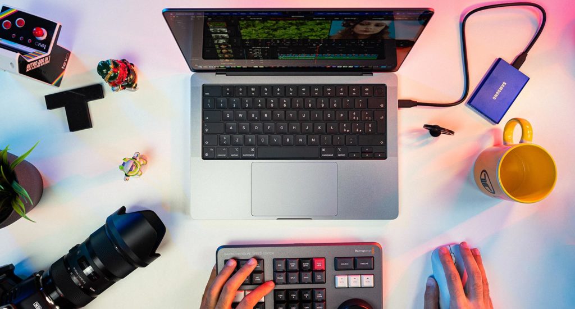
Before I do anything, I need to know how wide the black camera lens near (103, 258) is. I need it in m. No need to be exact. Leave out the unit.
0.07

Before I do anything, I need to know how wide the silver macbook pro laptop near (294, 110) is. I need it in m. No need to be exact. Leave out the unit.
0.31

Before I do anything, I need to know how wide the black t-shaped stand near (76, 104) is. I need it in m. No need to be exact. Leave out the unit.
0.08

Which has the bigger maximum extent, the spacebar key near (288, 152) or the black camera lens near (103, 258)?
black camera lens

